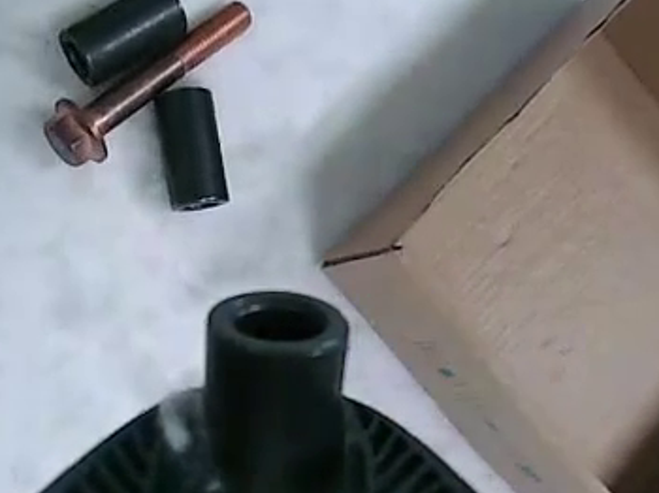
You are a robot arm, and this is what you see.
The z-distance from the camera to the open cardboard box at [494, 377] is 23.0 cm.
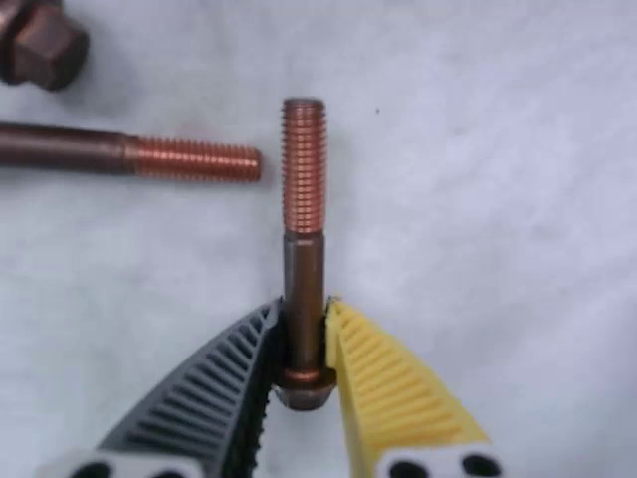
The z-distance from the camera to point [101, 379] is 13.3 cm.
